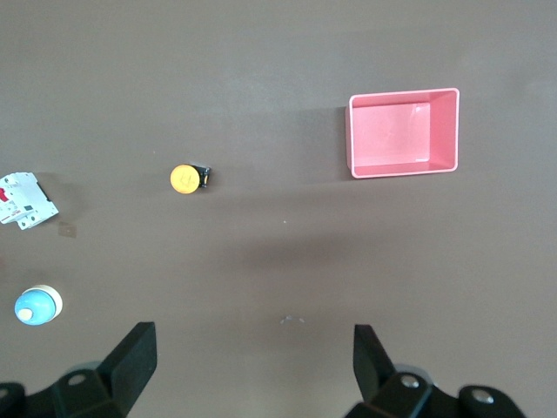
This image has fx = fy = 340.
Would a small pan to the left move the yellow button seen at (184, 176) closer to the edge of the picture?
No
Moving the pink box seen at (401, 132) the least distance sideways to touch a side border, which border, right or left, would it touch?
Right
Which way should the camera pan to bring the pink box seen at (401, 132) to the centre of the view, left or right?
Right
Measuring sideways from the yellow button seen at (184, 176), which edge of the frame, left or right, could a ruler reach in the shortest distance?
Left
